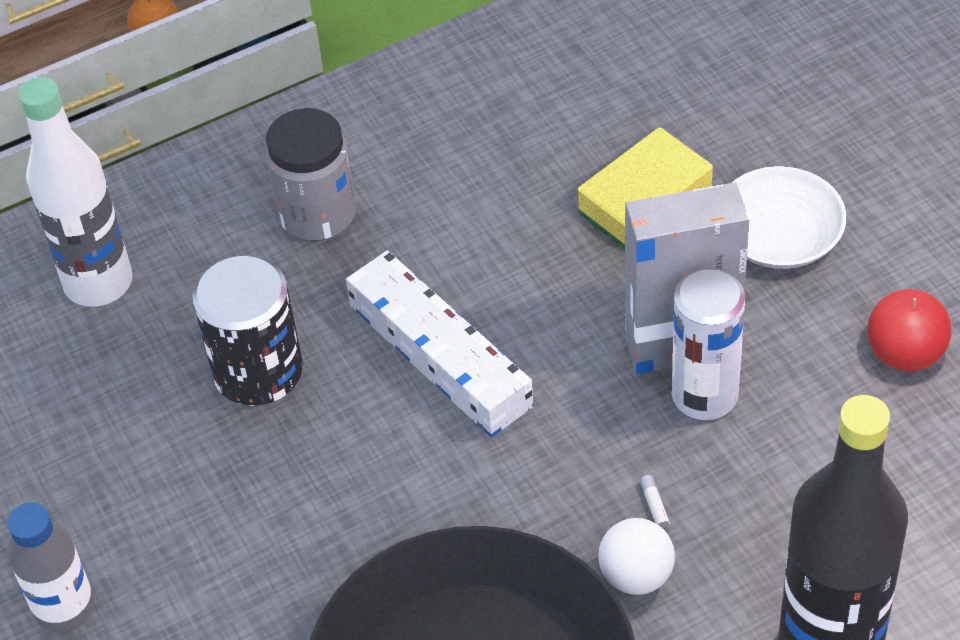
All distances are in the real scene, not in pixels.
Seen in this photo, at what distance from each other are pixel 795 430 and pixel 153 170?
24.25 inches

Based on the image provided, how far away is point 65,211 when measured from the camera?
1.71 meters

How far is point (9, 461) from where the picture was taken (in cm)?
171.7

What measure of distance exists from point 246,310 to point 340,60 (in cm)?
166.3

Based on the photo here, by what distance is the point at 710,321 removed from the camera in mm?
1599

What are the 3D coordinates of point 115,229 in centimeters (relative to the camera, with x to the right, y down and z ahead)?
(-30.0, -7.5, 176.7)

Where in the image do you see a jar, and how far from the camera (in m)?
[310,174], 1.770 m

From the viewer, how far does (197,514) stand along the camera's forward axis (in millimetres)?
1677

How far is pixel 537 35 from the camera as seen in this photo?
1.97 meters

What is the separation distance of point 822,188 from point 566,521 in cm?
38.1

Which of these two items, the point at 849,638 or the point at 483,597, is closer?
the point at 849,638

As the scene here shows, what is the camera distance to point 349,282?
5.777 feet

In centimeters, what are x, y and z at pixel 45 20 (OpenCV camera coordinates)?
(-63.7, -43.9, 314.6)

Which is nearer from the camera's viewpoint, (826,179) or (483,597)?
(483,597)

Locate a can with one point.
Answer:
[248,330]

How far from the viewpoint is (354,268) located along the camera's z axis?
181.8 cm

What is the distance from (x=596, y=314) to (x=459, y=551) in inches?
10.53

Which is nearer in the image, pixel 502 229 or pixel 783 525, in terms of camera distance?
pixel 783 525

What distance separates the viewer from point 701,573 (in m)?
1.62
